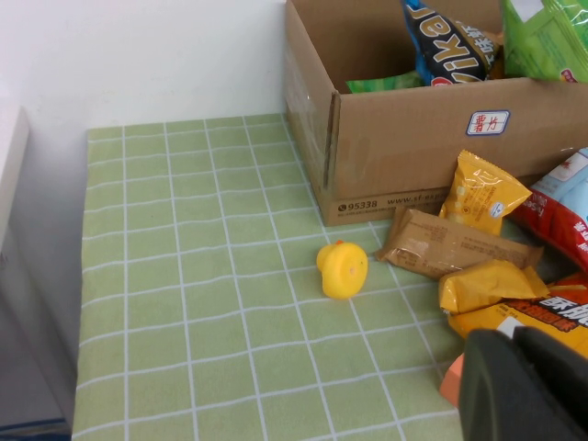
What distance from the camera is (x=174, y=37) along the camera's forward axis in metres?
0.614

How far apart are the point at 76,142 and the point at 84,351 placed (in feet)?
1.039

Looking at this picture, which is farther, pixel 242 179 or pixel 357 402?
pixel 242 179

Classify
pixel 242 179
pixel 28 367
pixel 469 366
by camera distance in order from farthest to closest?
1. pixel 28 367
2. pixel 242 179
3. pixel 469 366

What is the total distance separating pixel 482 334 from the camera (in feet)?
0.350

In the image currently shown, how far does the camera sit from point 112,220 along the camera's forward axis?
559mm

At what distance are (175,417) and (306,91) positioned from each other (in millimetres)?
328

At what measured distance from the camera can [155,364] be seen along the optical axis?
0.441 metres

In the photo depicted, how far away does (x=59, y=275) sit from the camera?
81.5cm

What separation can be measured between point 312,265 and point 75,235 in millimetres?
407

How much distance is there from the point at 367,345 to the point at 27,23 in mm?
467

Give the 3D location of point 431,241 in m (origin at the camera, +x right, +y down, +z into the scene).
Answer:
(0.129, 0.013, 0.510)

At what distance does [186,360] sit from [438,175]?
286 millimetres

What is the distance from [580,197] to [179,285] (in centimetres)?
36.0

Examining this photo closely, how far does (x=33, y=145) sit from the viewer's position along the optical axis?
2.188 feet

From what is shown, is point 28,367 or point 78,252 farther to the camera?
point 28,367

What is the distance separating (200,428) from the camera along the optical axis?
1.324 feet

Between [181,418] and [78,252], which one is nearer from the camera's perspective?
[181,418]

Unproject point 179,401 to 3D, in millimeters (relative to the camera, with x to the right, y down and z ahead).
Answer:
(-83, 130, 419)

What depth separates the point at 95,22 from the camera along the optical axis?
1.923ft

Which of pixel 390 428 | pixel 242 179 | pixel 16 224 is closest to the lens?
pixel 390 428

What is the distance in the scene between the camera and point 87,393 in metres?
0.423

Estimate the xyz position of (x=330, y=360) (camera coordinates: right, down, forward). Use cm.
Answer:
(3.2, 10.7, 44.5)
